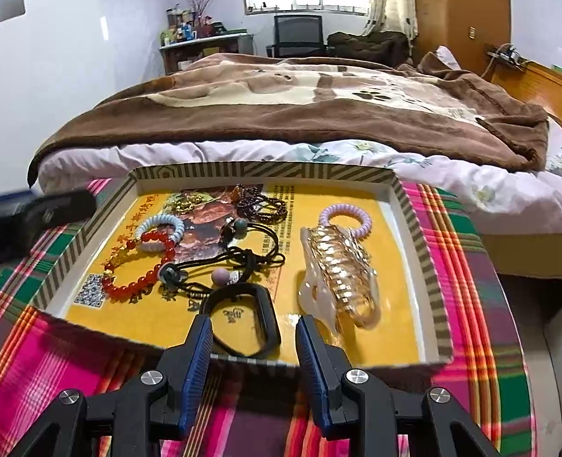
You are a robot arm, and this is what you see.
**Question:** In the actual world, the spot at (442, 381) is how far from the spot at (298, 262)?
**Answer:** Around 15.5 cm

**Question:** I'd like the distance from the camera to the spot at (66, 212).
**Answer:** Around 11.2 cm

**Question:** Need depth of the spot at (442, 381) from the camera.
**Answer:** Around 15.7 cm

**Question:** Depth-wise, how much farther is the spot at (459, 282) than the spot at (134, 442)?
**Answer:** Around 18.0 cm

